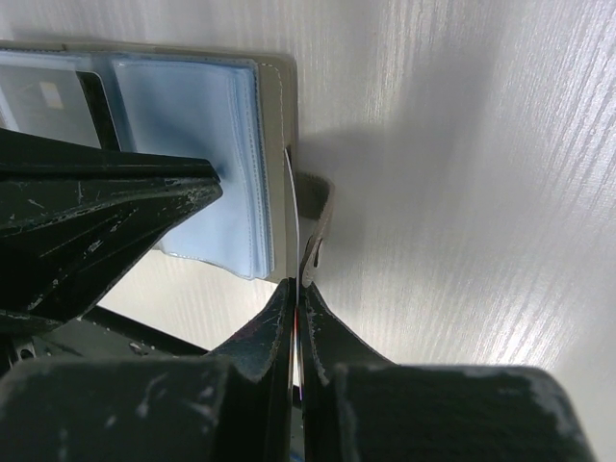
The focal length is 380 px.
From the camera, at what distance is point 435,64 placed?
0.109m

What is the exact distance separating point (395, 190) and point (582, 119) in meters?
0.058

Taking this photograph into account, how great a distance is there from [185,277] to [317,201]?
0.367 feet

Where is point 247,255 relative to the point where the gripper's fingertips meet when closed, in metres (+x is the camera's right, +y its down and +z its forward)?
(-0.024, -0.010, 0.025)

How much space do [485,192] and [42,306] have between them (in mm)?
158

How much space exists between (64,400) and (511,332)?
157 millimetres

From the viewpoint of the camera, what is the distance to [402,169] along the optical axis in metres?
0.131

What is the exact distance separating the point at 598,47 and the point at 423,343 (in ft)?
0.412

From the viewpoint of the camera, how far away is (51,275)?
0.429 ft

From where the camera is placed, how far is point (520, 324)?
145 mm

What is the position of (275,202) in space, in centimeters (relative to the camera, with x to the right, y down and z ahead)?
(-1.3, -1.3, 15.7)

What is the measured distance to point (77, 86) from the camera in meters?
0.154

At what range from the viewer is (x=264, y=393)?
43 mm

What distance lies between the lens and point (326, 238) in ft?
0.516

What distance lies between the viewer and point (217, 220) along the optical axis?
6.68 inches

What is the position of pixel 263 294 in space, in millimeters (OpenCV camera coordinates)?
(-24, 32, 201)

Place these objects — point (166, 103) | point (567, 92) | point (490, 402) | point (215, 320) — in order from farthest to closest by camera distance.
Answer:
1. point (215, 320)
2. point (166, 103)
3. point (567, 92)
4. point (490, 402)

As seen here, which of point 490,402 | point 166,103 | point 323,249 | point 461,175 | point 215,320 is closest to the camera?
point 490,402

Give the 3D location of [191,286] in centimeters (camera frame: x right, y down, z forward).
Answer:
(-7.0, 3.1, 22.6)

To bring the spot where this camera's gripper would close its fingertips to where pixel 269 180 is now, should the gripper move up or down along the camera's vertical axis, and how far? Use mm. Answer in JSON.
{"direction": "up", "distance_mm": 42}

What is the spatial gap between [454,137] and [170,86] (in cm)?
10.3

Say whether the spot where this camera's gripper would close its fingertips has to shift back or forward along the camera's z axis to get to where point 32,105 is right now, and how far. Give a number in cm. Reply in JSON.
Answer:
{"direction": "forward", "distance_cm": 2.2}

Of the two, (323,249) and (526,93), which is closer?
(526,93)

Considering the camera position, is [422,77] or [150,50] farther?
[150,50]

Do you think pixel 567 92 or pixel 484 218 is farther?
pixel 484 218

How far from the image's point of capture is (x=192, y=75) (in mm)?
134

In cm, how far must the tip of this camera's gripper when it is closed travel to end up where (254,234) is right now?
3.3
